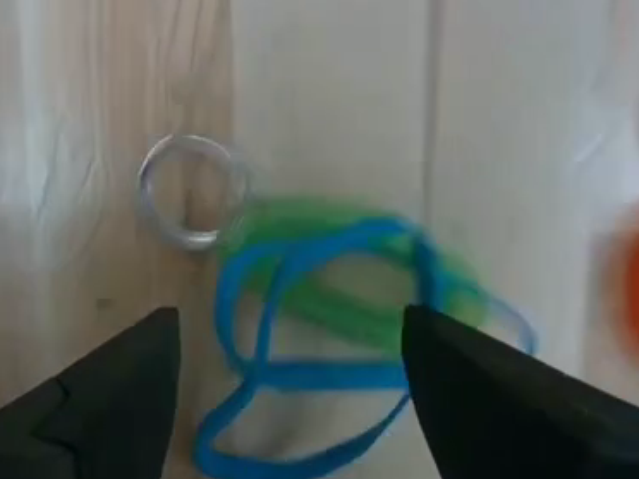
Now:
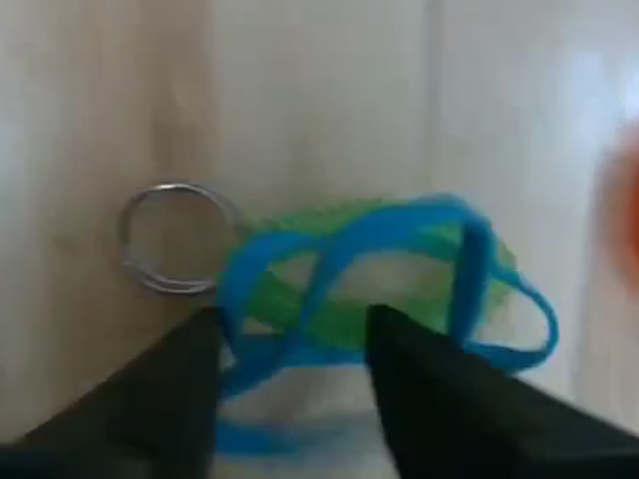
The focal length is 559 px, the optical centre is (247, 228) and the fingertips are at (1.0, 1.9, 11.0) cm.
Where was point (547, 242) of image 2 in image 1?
[545, 311]
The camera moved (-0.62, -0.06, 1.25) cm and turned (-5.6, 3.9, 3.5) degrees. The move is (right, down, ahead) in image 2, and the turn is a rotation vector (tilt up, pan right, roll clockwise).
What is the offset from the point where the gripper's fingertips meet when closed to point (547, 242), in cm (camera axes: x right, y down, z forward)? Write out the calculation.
In image 1: (545, 311)
Lens distortion: small
Without the rotation = (545, 311) rotated by (5.6, -3.9, -3.5) degrees = (498, 238)
Shift in x = 498 - 547 = -49 px
Pixels from centre = 498 - 247 = 251 px
Depth = (focal length * move right - pixels from centre * move ahead) / shift = (559 * (-0.62) - 251 * 1.25) / (-49) = (-346.58 - 313.75) / (-49) = -660.33 / (-49) = 13.5 cm
Right of the camera = (x - centre x) * depth / focal length = (547 - 247) * 13.5 / 559 = 7.2 cm
Down from the camera = (y - centre y) * depth / focal length = (242 - 228) * 13.5 / 559 = 0.3 cm
Offset = (right, down, depth) - fingertips = (7.2, 0.3, 13.5) - (1.0, 1.9, 11.0) = (6.2, -1.6, 2.5) cm
If I closed now, would that point be between the fingertips? no
